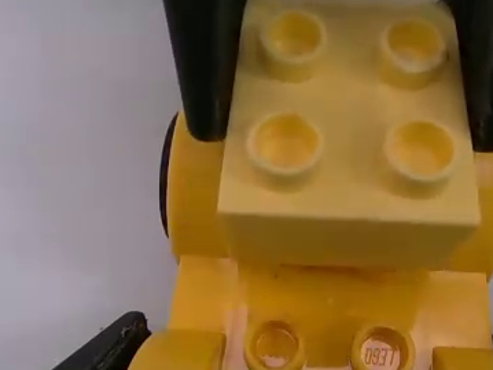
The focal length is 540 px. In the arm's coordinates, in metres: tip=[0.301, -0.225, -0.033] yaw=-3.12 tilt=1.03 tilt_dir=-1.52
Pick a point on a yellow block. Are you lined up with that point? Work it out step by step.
Yellow block: at (349, 171)
Spot straight below the gripper: (316, 344)
Error right in the image ≈ 0.006 m
Error up in the image ≈ 0.013 m
Image right, in the arm's axes = (cos(yaw), sin(yaw)) = (cos(-3.12), sin(-3.12)) = (-1.000, -0.022)
Image up, in the arm's axes = (-sin(yaw), cos(yaw)) = (0.022, -1.000)
Move = error right * image right + error up * image up = 0.006 * (-1.000, -0.022) + 0.013 * (0.022, -1.000) = (-0.006, -0.013) m
Target = tip + move = (0.301, -0.225) + (-0.006, -0.013) = (0.295, -0.238) m
Length of the move = sqrt((-0.006)^2 + (-0.013)^2) = 0.014 m
Lined up (within 0.02 m)? 0.014 < 0.02, so yes
